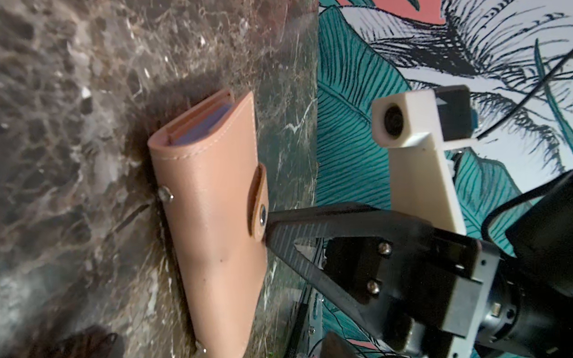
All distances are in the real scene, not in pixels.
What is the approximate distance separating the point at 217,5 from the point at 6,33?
0.110 meters

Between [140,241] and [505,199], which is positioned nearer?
[140,241]

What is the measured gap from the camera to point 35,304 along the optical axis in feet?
0.203

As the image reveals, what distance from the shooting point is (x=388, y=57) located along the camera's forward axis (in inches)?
20.65

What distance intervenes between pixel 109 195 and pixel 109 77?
3.3 centimetres

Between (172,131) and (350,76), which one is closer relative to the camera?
(172,131)

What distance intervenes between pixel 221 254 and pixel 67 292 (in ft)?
0.181

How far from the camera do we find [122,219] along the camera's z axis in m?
0.089

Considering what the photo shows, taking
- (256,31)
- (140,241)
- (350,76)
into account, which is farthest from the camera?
(350,76)

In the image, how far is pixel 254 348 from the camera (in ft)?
0.783

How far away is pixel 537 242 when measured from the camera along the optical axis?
0.219 metres

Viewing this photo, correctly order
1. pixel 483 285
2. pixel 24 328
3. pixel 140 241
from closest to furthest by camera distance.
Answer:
pixel 24 328
pixel 140 241
pixel 483 285

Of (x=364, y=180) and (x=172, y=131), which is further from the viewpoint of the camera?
(x=364, y=180)

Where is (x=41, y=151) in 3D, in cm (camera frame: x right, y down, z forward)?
(-5.8, -0.6, 6.1)

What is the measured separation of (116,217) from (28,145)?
34 mm

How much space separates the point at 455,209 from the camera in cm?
20.4

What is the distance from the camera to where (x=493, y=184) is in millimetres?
549

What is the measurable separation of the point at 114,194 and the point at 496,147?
1.875 ft

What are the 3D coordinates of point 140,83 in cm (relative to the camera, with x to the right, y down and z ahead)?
(-4.9, -3.0, 9.4)

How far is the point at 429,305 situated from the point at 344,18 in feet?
1.498

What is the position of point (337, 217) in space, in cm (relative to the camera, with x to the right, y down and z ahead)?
(2.6, 2.0, 18.6)

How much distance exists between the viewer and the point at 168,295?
118 mm

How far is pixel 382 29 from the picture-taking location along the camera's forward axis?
0.516 m
